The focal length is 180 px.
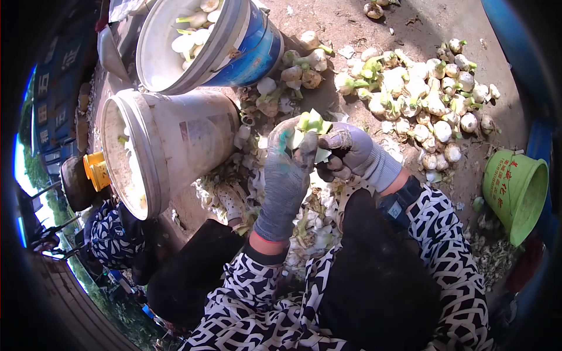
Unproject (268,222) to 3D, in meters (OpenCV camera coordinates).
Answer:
(-0.031, 0.071, 0.250)

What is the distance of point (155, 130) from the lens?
252 millimetres

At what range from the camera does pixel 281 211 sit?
0.787ft

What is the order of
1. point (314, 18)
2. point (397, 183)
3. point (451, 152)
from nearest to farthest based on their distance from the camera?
point (397, 183)
point (451, 152)
point (314, 18)

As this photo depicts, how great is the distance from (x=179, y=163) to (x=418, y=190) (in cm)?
46.0

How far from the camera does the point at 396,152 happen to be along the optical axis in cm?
44.4

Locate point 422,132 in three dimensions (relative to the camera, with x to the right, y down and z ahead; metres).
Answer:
(0.348, -0.105, 0.369)

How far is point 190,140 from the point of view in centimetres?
35.1

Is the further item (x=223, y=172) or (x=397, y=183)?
(x=223, y=172)

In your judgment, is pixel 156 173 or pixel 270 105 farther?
pixel 270 105

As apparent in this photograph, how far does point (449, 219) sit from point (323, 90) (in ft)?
1.41

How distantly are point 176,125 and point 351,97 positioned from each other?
1.407 ft

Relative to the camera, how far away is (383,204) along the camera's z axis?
0.808 ft

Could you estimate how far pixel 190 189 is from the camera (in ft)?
2.49

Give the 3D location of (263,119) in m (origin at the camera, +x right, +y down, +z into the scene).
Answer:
(-0.080, -0.160, 0.528)

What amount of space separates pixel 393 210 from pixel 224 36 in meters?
0.37

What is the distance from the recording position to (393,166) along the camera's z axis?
0.26 meters

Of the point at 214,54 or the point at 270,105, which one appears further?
the point at 270,105

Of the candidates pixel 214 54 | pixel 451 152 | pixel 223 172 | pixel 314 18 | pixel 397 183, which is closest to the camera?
pixel 214 54

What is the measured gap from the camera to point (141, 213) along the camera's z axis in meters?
0.33

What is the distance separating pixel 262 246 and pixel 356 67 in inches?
17.94

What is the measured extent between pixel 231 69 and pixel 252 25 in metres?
0.10

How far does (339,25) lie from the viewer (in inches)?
14.46
